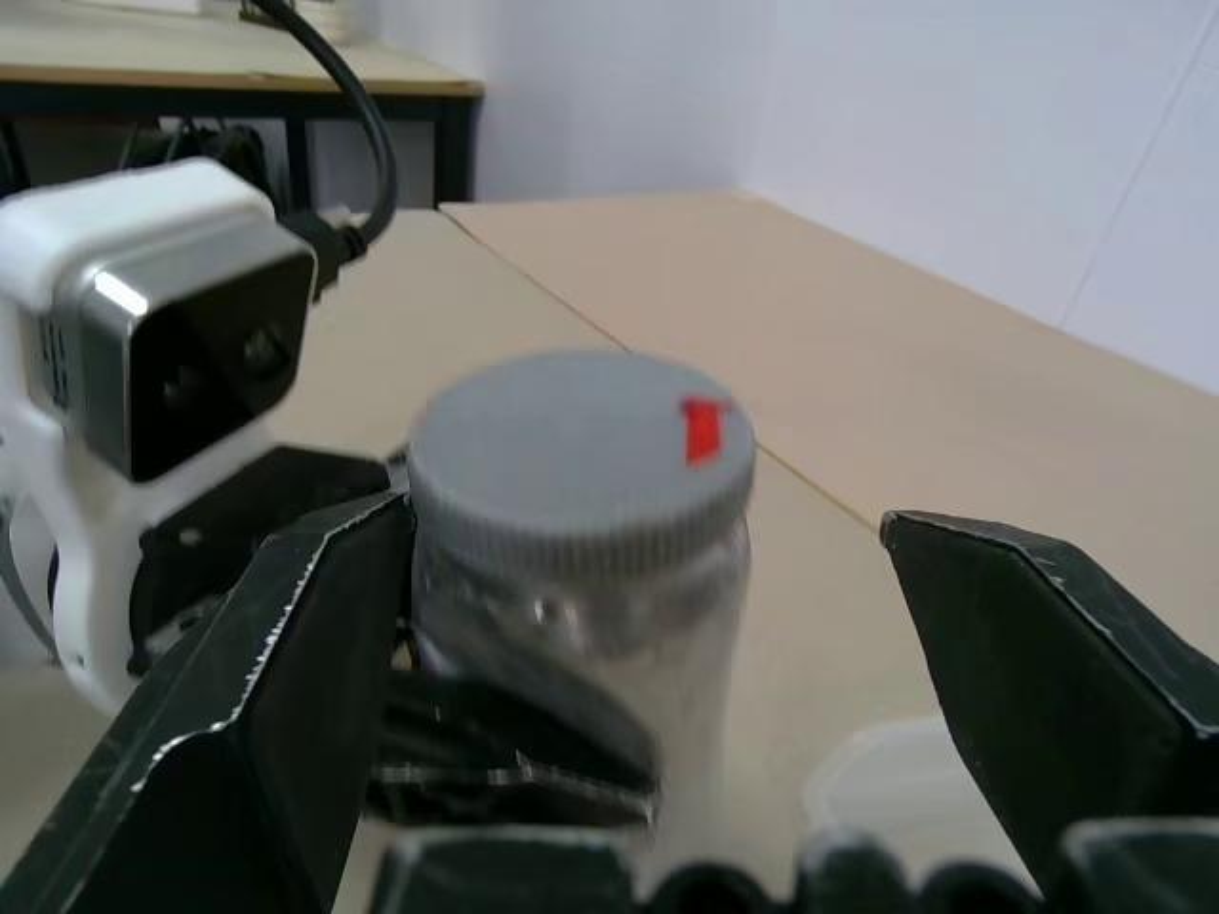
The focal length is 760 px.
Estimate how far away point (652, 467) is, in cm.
9.3
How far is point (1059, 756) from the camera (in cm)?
6.9
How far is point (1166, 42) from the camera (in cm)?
53.2
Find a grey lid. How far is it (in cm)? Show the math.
Pixel: (553, 465)
Edges: (408, 463), (753, 463)
Size in pixels = 753 - 408 = 345 px
Real size: about 4.4 cm
Distance = focal length * real size / size in pixels = 760 * 4.4 / 345 = 9.7 cm
